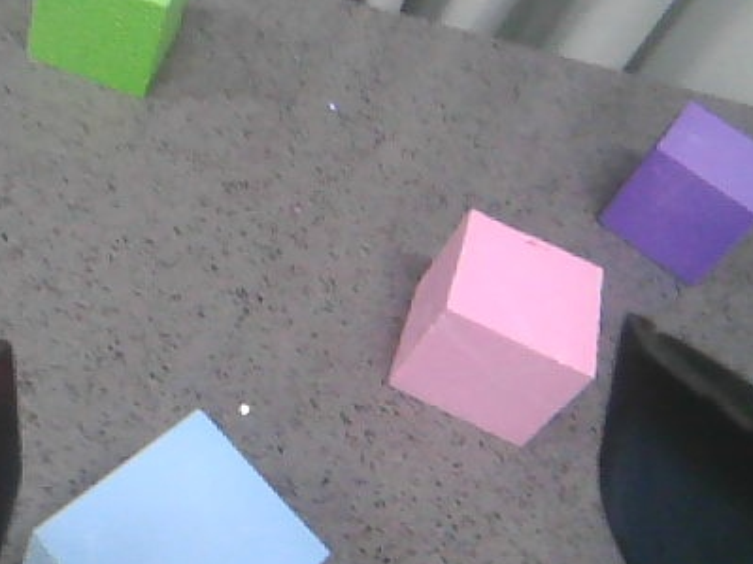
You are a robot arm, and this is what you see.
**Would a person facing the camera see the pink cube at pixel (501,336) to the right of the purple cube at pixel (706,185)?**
yes

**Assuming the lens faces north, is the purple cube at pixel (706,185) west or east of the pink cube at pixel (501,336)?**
east

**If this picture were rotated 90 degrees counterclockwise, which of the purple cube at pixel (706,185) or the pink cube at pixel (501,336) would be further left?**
the purple cube

